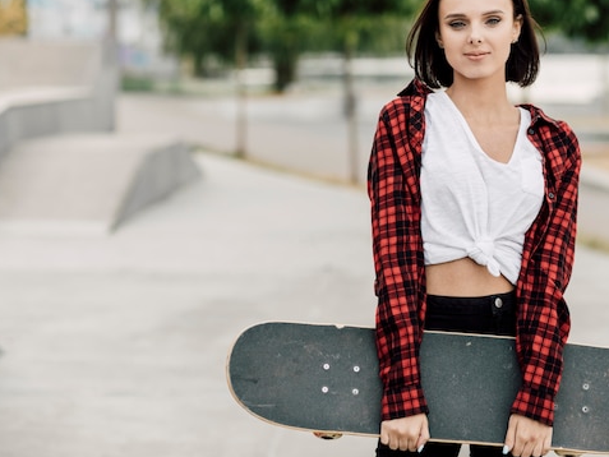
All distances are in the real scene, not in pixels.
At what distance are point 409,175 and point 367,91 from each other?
4664 centimetres

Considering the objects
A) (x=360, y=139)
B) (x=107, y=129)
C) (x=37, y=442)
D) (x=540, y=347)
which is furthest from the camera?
(x=360, y=139)

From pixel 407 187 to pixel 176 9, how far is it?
31.9 m

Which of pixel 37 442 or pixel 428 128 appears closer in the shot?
pixel 428 128

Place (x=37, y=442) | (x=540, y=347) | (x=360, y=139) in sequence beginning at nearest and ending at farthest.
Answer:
(x=540, y=347), (x=37, y=442), (x=360, y=139)

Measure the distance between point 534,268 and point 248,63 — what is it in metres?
38.8

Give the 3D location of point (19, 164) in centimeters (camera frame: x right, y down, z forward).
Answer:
(-275, -62, 1095)

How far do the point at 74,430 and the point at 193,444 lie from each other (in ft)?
1.58

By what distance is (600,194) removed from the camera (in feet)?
44.2

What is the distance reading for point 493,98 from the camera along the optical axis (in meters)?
2.18

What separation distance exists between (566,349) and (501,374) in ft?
0.44

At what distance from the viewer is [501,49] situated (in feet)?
7.00

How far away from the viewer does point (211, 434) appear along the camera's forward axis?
4.25 metres

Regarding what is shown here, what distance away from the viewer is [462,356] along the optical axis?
203 centimetres

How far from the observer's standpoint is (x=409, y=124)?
2088mm

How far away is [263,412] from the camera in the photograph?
207 centimetres

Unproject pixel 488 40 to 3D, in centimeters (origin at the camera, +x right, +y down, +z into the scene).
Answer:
(35, -36, 211)

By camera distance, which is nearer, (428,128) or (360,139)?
(428,128)

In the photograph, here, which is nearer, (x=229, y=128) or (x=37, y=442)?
(x=37, y=442)

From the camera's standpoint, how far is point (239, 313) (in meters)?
6.42

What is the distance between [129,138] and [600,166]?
7.39 m

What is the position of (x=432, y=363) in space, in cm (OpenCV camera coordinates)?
(23, 24, 204)

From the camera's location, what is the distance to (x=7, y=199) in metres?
10.1
